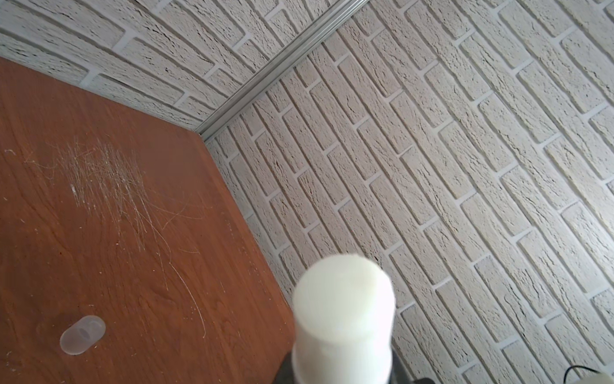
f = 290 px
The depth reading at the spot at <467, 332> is 566 mm.
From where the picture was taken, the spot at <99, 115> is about 532 mm away.
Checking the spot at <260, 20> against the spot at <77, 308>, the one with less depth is the spot at <77, 308>.
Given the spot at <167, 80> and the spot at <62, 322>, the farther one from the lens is the spot at <167, 80>.
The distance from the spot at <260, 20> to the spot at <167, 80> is 226 mm.
